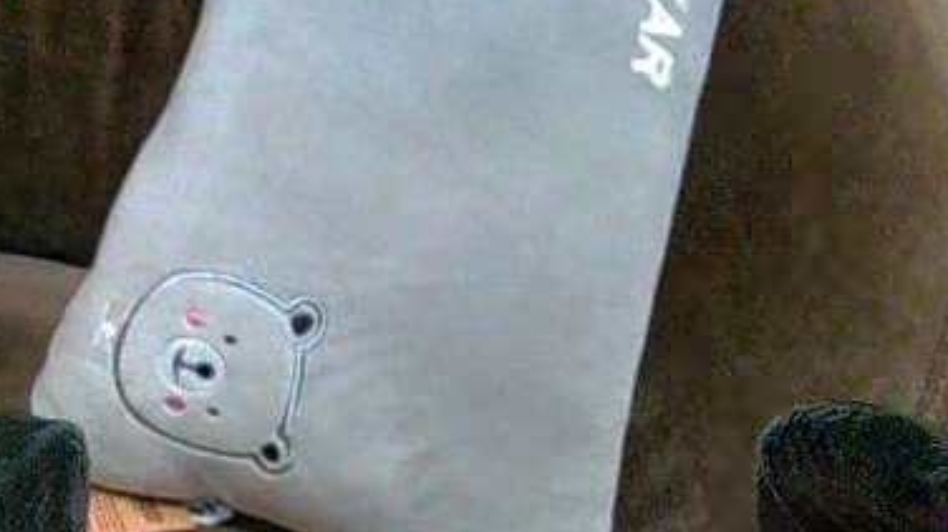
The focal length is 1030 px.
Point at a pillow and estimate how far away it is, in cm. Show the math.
Position in the image: (356, 318)
Edge pixels: (181, 80), (670, 200)
Size in pixels = √((670 - 181)² + (200 - 80)²) = 504 px
Physical size ≈ 21.4 cm
Depth = focal length · physical size / size in pixels = 1030 · 21.4 / 504 = 43.7 cm
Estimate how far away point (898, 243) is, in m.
0.417
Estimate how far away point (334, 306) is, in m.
0.401
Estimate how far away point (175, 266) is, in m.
0.417
